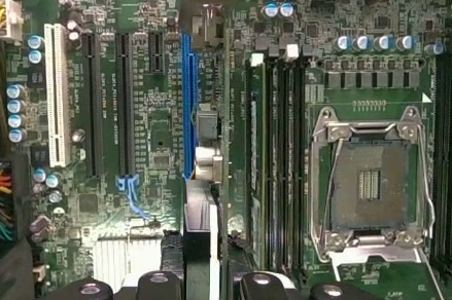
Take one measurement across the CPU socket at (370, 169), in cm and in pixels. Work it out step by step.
Actual span ≈ 8.7 cm
Endpoints: (369, 121), (373, 256)
Span in the image = √((373 - 369)² + (256 - 121)²) = 135 px
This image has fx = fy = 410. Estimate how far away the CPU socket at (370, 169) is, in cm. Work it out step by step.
Distance from the camera = focal length × actual span / span in the image = 410 × 8.7 / 135 = 26.4 cm
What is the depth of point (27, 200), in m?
0.248
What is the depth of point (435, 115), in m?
0.263
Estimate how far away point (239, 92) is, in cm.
25.8
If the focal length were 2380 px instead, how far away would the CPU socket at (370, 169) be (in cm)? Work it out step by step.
Distance from the camera = focal length × actual span / span in the image = 2380 × 8.7 / 135 = 153.4 cm
